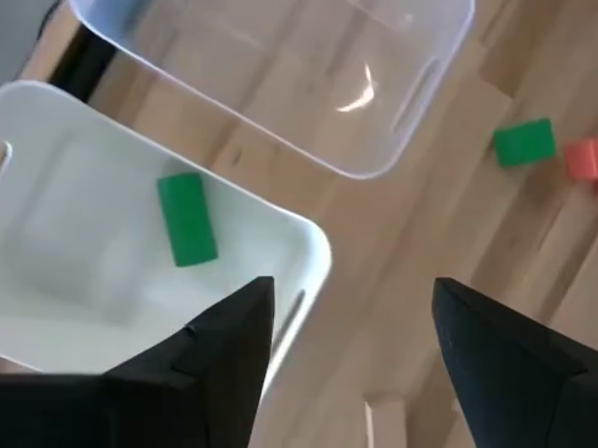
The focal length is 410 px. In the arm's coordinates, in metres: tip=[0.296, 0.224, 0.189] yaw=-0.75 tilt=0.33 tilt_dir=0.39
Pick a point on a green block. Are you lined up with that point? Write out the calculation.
Green block: pixel (181, 194)
Where the gripper would land: (310, 247)
Error right in the picture ≈ -0.082 m
Error up in the picture ≈ 0.034 m
Picture right, in the arm's axes = (cos(yaw), sin(yaw)) = (cos(-0.75), sin(-0.75)) = (0.732, -0.682)
Picture up, in the arm's axes = (-sin(yaw), cos(yaw)) = (0.682, 0.732)
Move = error right · picture right + error up · picture up = -0.082 · (0.732, -0.682) + 0.034 · (0.682, 0.732) = (-0.037, 0.081) m
New position = tip + move = (0.296, 0.224) + (-0.037, 0.081) = (0.259, 0.305) m
Length of the move = √((-0.037)² + 0.081²) = 0.089 m
Lined up (within 0.02 m)? 0.089 ≥ 0.02, so no
